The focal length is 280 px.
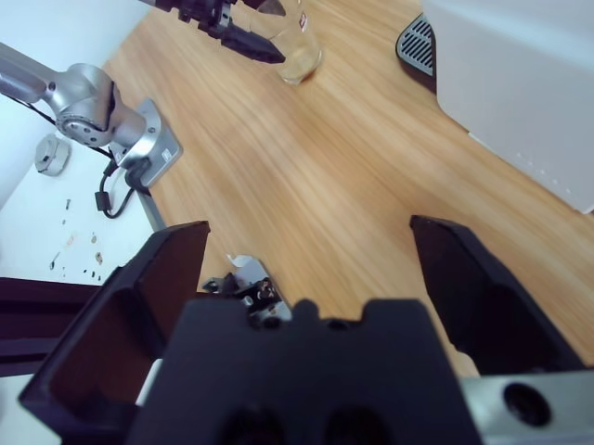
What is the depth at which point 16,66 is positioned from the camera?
1.099ft

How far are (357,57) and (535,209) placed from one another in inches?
11.12

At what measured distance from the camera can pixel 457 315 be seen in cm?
8.9

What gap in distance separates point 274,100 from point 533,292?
0.393 metres

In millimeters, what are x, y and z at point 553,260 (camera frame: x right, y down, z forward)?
(214, 22, 233)

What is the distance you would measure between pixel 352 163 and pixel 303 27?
18.4 cm

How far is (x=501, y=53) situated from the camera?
0.180m

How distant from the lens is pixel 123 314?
0.073m

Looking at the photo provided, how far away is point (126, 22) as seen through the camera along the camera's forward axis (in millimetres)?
692

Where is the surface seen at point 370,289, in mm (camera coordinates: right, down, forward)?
(70, 57, 292)

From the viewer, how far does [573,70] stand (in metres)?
0.147

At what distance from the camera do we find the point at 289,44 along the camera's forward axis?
1.138 feet

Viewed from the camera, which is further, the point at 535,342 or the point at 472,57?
the point at 472,57

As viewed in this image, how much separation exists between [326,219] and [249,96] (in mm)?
256

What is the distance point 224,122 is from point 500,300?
0.466 m

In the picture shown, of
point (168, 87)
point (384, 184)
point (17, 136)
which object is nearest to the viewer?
point (384, 184)

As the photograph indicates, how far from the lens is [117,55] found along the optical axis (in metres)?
0.680

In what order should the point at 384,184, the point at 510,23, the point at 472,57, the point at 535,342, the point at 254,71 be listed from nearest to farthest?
the point at 535,342 → the point at 510,23 → the point at 472,57 → the point at 384,184 → the point at 254,71

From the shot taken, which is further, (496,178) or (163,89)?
(163,89)

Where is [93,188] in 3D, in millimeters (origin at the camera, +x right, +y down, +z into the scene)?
(-448, -100, 580)

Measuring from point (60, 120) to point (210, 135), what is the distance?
20.3 cm

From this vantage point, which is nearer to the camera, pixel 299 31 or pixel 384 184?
pixel 384 184

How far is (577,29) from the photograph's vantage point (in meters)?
0.129
